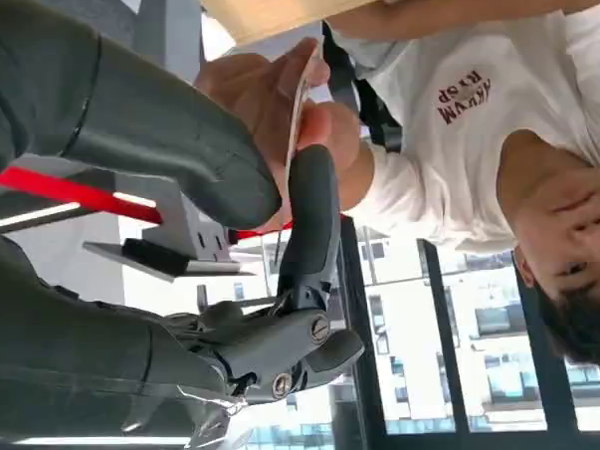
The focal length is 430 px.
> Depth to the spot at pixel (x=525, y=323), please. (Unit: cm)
293.8 centimetres.
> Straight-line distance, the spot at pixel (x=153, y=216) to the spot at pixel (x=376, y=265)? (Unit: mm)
2415 millimetres.
